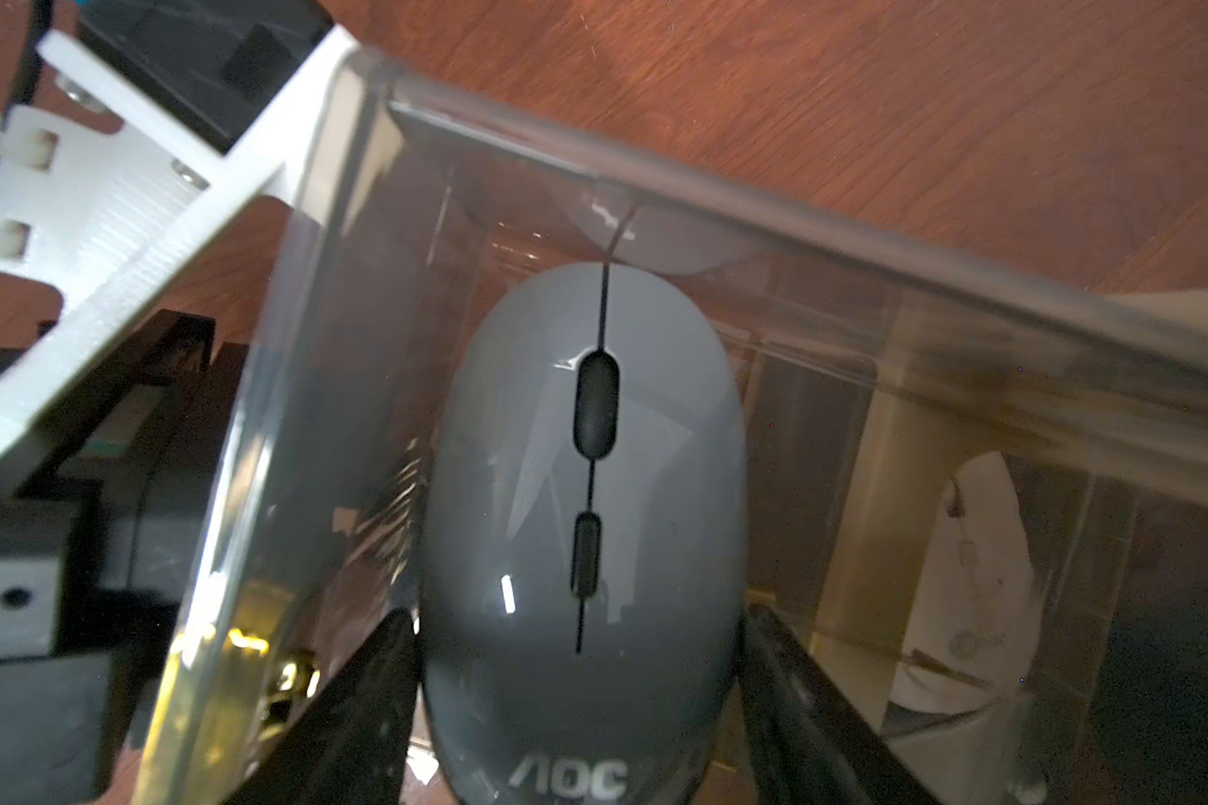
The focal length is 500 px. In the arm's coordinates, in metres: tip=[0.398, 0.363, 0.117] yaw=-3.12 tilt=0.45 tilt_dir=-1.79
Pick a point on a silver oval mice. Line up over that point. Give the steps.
Silver oval mice: pixel (579, 604)
Where the gripper would land: (590, 641)
Error right in the image ≈ -0.004 m
Error up in the image ≈ 0.015 m
Image right, in the arm's axes = (cos(yaw), sin(yaw)) = (cos(-3.12), sin(-3.12)) = (-1.000, -0.022)
Image up, in the arm's axes = (-sin(yaw), cos(yaw)) = (0.022, -1.000)
Move = error right × image right + error up × image up = -0.004 × (-1.000, -0.022) + 0.015 × (0.022, -1.000) = (0.004, -0.015) m
Goal = tip + move = (0.398, 0.363) + (0.004, -0.015) = (0.402, 0.348) m
Length of the move = √(0.004² + (-0.015)²) = 0.016 m
Lined up before the move (within 0.02 m)? 0.016 < 0.02, so yes
